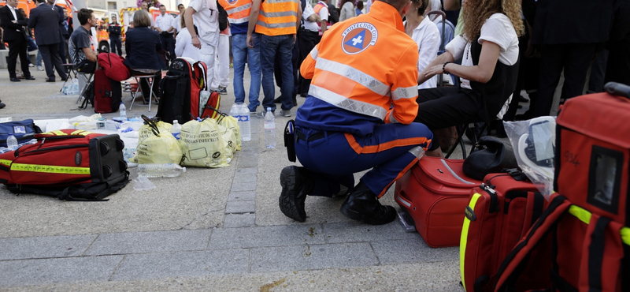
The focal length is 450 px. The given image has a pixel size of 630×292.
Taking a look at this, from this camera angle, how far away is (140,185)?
150 inches

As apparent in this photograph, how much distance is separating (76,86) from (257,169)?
648 cm

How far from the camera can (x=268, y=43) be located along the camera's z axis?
6.30 m

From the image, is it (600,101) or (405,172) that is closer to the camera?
(600,101)

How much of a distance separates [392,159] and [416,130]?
236 millimetres

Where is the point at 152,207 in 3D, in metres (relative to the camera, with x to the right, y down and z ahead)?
(-1.23, 0.46, 3.39)

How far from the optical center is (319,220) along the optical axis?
312cm

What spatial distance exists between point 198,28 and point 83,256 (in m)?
5.62

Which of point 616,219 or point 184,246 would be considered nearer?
point 616,219

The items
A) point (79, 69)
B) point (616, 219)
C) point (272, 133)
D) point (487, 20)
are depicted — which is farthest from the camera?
point (79, 69)

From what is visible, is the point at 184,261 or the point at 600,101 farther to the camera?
the point at 184,261

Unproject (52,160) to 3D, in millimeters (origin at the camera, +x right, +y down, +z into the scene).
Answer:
(-2038, 113, 3482)

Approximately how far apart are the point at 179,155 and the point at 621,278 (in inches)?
143

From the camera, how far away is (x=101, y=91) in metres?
6.87

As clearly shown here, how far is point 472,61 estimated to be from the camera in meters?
3.37

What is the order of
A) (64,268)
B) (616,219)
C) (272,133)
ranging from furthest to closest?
1. (272,133)
2. (64,268)
3. (616,219)

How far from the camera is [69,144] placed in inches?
139

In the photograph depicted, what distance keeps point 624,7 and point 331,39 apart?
3656 mm

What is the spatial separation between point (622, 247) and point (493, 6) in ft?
7.54

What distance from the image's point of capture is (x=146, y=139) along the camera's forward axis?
4180 mm

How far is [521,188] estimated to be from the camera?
73.9 inches

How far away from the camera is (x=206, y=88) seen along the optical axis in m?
5.95

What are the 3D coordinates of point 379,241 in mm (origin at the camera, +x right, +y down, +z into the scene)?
(405, 592, 2799)
